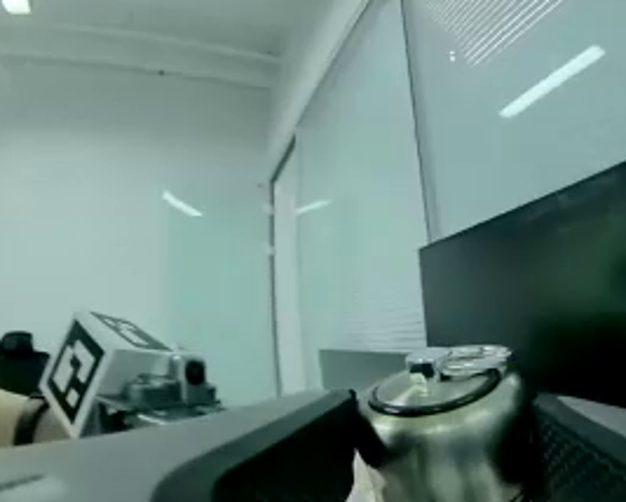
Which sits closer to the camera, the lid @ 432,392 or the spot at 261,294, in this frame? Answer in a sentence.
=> In this photo, of the lid @ 432,392 and the spot at 261,294, the one closer to the camera is the lid @ 432,392.
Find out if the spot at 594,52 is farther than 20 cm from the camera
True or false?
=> True
